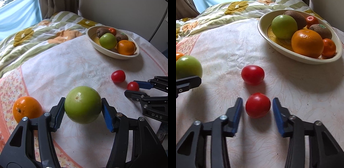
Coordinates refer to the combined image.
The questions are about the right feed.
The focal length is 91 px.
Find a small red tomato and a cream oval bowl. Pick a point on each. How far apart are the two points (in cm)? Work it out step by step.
Small red tomato: at (258, 105), depth ≈ 10.1 cm
Cream oval bowl: at (301, 58), depth ≈ 11.7 cm
Difference across the image ≈ 8.5 cm
Depth difference = 11.7 − 10.1 = 1.6 cm
Total distance = √(difference across the image² + depth difference²) = √(8.5² + 1.6²) = 8.6 cm
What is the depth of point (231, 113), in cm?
8.5
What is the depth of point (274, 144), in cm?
9.7
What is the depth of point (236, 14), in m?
0.62
